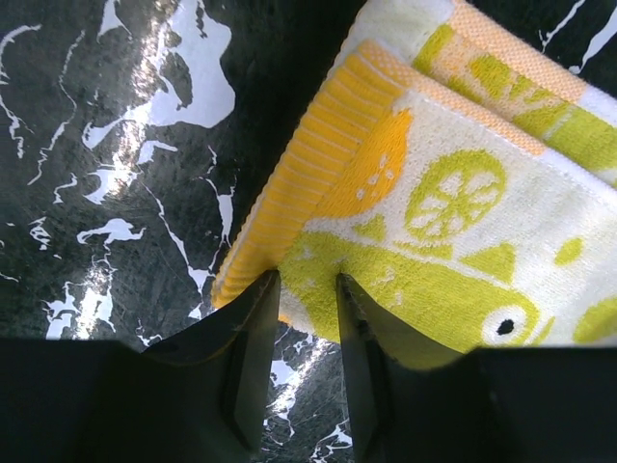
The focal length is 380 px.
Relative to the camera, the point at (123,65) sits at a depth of 10.5 centimeters.
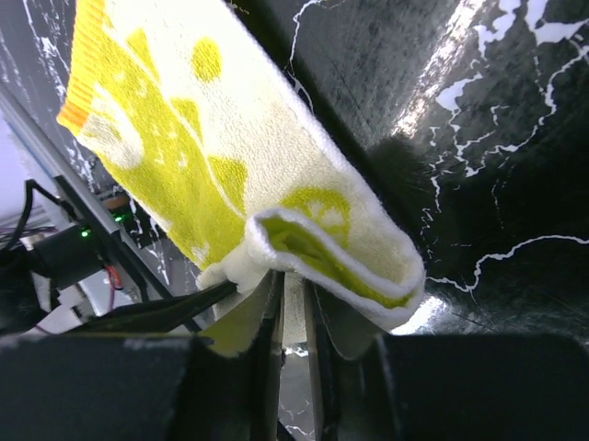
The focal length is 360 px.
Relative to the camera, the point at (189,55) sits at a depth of 13.1 centimeters.
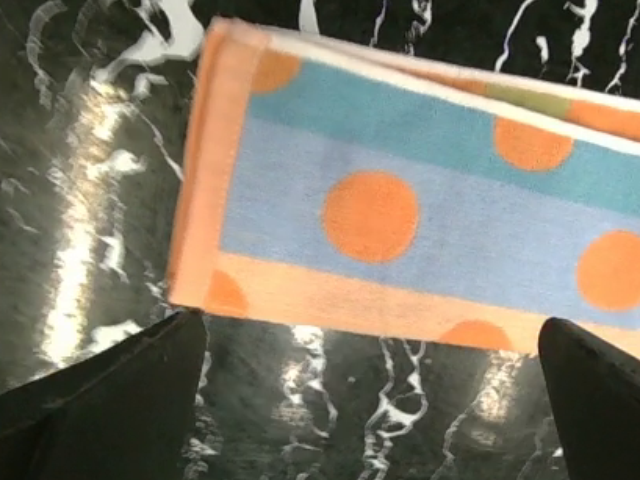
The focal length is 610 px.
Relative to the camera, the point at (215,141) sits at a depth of 25.2 centimeters.
